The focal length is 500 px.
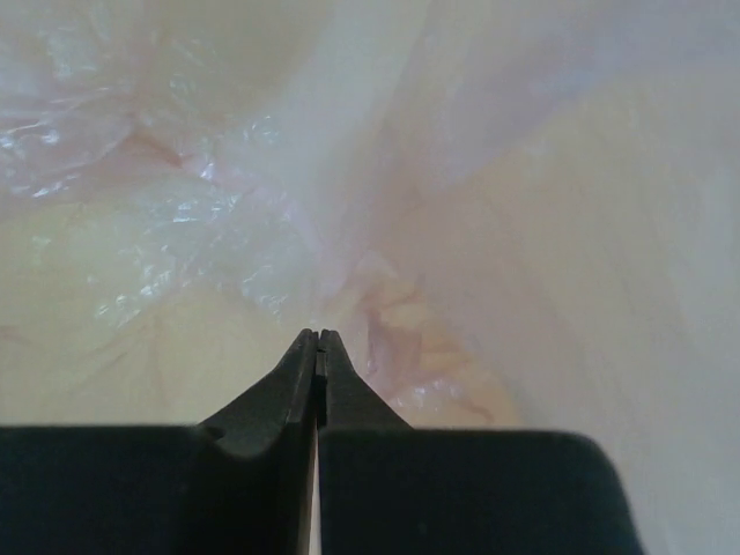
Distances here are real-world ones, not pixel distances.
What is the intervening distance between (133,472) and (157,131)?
0.134 metres

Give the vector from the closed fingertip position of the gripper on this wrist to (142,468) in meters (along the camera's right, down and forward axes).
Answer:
(0.000, -0.006, -0.118)

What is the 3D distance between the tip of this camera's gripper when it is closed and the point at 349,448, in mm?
116

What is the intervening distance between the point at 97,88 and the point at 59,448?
140 millimetres

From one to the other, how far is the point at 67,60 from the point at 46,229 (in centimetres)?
4.9

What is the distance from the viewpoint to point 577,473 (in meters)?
0.033

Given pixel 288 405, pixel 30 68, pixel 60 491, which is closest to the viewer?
pixel 60 491

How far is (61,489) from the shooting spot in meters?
0.030

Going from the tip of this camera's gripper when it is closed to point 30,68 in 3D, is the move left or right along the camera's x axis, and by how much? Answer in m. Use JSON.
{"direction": "left", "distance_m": 0.082}

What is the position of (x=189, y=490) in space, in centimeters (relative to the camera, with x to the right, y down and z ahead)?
(-1.2, 1.4, 3.2)

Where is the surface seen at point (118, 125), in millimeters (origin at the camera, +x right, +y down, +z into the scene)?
(-74, -45, 141)

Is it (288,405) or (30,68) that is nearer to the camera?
(288,405)

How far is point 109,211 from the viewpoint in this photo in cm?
14.2

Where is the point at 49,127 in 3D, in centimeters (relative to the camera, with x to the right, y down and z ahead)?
(-9.3, -4.3, 13.7)

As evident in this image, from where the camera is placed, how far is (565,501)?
3.1 centimetres

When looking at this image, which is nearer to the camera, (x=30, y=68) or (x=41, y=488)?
(x=41, y=488)

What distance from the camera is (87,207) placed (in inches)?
5.56

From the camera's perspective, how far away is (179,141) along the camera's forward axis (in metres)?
0.144

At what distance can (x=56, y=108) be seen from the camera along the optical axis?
5.40 inches

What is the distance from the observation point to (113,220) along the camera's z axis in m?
0.142

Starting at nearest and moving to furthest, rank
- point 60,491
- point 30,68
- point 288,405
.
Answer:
point 60,491 < point 288,405 < point 30,68

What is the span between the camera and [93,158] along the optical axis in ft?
0.460

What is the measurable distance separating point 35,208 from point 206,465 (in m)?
0.139
